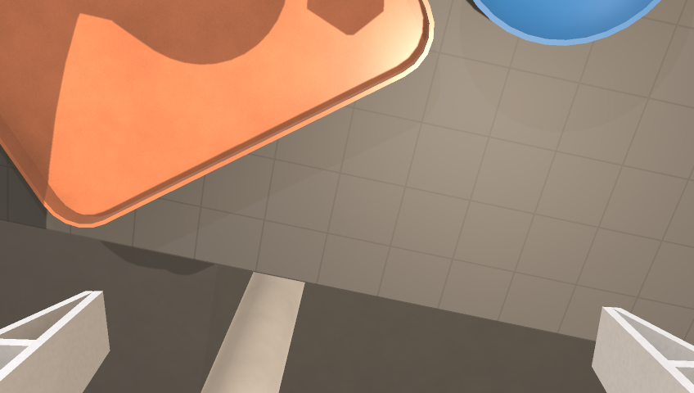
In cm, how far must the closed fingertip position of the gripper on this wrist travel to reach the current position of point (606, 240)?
31.3

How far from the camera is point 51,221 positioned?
1.255 ft

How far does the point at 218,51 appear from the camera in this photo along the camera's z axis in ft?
1.106

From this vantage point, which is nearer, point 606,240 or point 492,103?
point 492,103

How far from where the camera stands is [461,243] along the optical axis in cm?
37.5

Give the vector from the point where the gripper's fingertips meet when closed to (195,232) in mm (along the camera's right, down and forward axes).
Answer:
(-103, 0, 274)

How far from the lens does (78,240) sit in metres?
1.391

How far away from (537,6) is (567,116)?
0.231 feet

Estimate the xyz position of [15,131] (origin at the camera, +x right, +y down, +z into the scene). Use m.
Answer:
(-0.211, -0.041, 0.359)

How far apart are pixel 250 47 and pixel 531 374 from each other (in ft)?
4.475

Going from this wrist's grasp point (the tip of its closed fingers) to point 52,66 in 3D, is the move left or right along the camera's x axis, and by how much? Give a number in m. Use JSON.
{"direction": "left", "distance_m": 0.180}

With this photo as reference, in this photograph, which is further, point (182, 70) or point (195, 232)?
point (195, 232)

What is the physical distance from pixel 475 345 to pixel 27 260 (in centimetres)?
115.1

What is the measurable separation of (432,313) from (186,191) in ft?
3.718

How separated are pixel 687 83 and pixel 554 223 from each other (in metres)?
0.113

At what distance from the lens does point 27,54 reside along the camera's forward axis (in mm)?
343

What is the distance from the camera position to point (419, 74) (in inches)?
13.36

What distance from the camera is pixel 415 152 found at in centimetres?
35.6

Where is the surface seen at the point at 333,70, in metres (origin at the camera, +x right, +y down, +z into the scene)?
(-0.008, -0.075, 0.338)

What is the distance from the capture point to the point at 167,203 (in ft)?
1.228

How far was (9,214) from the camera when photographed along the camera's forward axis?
38.2cm

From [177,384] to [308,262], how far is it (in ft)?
4.269

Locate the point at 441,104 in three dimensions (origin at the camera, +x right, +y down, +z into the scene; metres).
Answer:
(0.058, -0.056, 0.345)

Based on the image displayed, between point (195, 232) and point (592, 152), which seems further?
point (195, 232)
